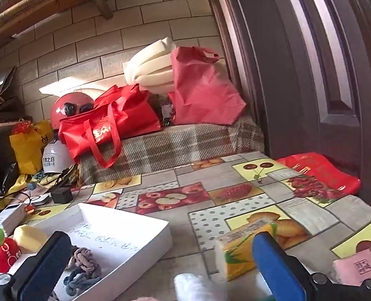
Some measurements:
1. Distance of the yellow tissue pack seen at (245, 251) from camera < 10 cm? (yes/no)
no
